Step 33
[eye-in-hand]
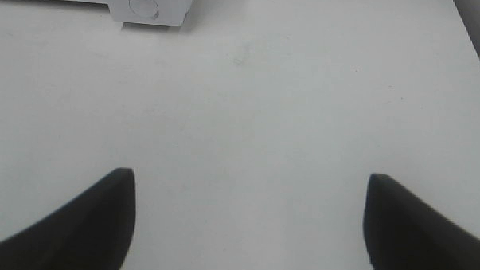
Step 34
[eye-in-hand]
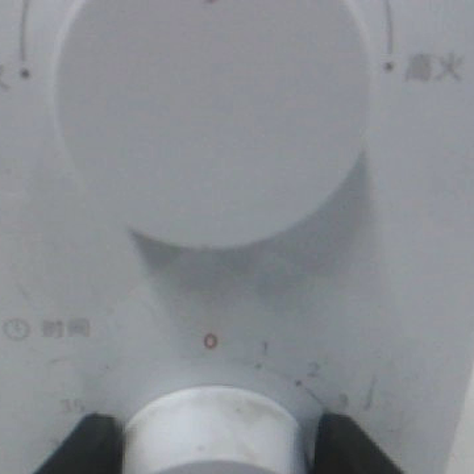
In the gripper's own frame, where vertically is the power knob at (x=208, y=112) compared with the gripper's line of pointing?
Up: 6.4 cm
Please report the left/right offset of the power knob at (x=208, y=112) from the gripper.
Left: 0.1 cm
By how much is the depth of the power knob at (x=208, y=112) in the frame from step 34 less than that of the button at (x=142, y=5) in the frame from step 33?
42.5 cm
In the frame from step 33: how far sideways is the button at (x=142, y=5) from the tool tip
Left: 13.2 cm
